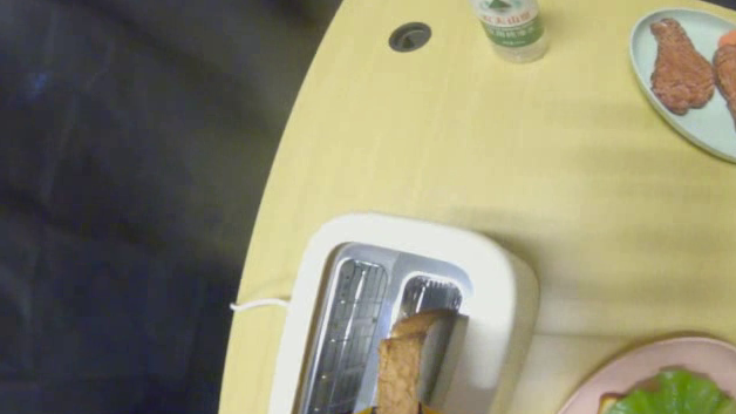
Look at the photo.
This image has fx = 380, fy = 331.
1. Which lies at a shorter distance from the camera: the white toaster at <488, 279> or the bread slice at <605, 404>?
The white toaster is closest.
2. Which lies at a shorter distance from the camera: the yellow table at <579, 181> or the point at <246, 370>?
The yellow table at <579, 181> is closest.
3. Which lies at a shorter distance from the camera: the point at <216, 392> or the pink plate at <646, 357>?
The pink plate at <646, 357> is closest.
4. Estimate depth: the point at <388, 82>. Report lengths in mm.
Estimated at 451 millimetres.
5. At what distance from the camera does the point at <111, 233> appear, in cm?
52.8 centimetres or so.
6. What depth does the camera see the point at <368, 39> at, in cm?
About 49.8 centimetres.
